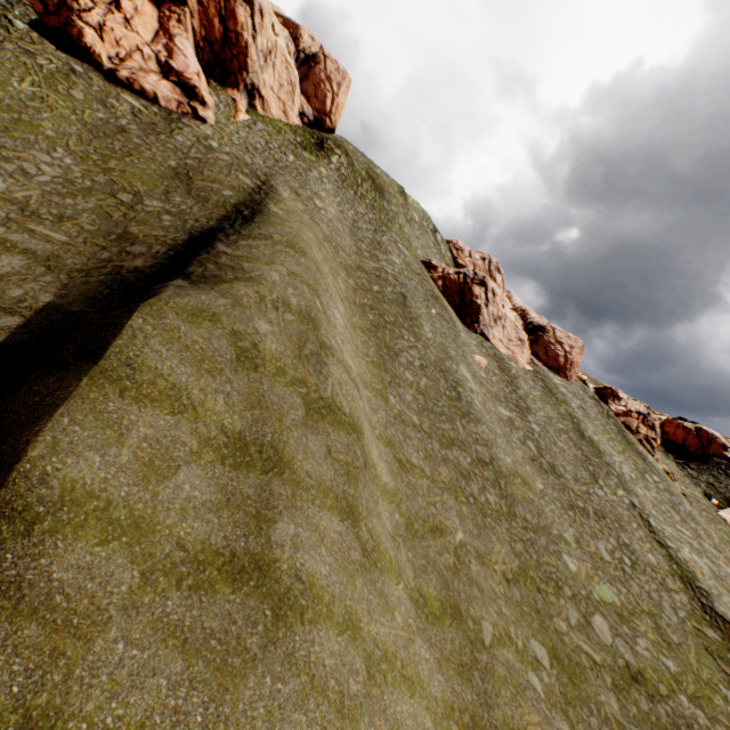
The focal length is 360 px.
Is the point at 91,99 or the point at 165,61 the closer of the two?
the point at 91,99

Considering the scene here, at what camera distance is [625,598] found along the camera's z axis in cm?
2227

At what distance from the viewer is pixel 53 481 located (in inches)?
304

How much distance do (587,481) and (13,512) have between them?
34.8 meters

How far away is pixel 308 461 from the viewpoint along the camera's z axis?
490 inches

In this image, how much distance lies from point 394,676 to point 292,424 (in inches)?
316

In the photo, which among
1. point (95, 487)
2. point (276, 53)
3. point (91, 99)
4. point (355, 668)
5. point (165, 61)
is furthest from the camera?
point (276, 53)

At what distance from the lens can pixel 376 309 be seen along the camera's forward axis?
97.6 ft

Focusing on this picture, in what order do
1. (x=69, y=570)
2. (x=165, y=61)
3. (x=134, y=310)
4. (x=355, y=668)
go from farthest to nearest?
(x=165, y=61) > (x=134, y=310) > (x=355, y=668) > (x=69, y=570)

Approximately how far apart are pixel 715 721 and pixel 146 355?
3129 centimetres

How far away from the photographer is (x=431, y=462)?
2106 cm

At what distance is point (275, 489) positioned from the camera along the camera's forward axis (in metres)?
11.0

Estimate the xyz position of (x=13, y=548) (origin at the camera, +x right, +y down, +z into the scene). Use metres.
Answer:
(-6.65, 3.46, 6.89)

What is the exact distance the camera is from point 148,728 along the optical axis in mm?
6355

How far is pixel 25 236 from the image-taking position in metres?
17.0

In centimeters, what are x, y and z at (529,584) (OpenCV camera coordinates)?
(861, 1148, 1908)

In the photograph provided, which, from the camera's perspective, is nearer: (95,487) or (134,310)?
(95,487)

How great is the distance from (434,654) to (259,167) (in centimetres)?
3709

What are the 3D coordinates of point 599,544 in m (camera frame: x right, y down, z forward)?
(16.08, 12.33, 25.05)

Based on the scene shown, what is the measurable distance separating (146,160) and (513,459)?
33.9 meters

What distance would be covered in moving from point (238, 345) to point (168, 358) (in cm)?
262

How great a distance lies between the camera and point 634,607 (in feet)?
72.4

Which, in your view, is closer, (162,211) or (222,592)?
(222,592)
